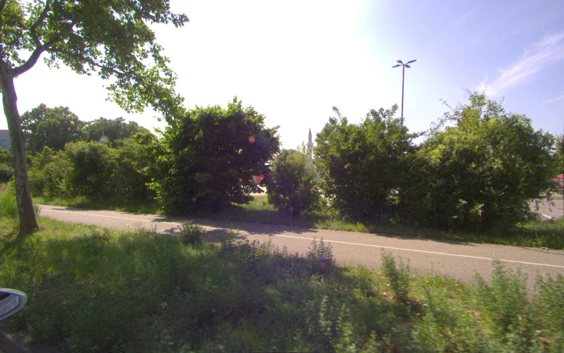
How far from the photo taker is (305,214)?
11.1 m

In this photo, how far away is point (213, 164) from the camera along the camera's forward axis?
13138 mm

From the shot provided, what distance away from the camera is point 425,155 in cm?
912

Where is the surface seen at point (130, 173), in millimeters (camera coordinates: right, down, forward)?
(-8648, -468, 16436)

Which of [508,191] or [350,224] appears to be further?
[350,224]

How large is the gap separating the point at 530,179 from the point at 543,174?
0.30 m

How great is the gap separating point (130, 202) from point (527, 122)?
1848 centimetres

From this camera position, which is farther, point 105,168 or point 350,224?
point 105,168

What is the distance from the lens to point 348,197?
10.3m

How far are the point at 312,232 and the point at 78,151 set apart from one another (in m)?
17.4

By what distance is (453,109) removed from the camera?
837 cm

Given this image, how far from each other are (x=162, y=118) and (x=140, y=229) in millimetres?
5367

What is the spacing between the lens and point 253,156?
13389 mm

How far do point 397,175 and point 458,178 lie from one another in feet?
5.64

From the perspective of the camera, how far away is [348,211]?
408 inches

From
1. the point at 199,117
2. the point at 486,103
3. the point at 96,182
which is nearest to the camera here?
the point at 486,103

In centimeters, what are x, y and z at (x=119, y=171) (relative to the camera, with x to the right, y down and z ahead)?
(-953, -59, 1685)

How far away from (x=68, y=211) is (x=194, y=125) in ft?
27.0

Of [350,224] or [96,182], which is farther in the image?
[96,182]

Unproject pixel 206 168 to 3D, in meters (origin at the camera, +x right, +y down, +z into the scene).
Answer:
(-3.64, -0.64, 13.81)

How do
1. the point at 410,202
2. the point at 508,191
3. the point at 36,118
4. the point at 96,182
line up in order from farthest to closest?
the point at 36,118 > the point at 96,182 > the point at 410,202 > the point at 508,191

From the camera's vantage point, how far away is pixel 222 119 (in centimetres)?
1206

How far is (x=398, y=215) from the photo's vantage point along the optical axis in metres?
10.6
